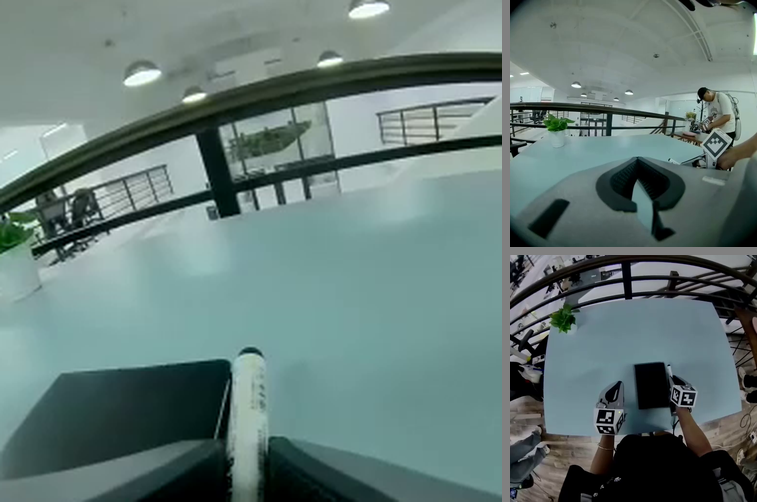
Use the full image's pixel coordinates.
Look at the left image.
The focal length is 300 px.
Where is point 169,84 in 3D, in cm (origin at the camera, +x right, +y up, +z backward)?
(-165.2, 347.9, -586.1)

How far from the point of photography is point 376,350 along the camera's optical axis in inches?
6.89

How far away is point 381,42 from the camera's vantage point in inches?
192.77

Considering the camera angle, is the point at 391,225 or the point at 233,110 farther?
the point at 233,110

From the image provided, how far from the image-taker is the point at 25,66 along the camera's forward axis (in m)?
3.139

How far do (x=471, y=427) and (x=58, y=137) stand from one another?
6.748m

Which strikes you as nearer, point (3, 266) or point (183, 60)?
point (3, 266)

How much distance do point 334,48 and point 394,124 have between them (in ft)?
6.654

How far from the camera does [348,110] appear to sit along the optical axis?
6.815 meters

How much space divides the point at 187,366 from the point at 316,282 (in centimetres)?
15.2

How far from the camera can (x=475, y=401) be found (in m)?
0.119

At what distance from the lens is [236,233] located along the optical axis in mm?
509

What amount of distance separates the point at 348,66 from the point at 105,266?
27.92 inches

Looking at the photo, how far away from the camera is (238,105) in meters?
0.721

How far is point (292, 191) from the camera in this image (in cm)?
803.2

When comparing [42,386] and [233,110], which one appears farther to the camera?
[233,110]

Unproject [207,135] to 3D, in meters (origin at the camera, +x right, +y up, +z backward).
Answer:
(-0.112, 0.301, -0.770)
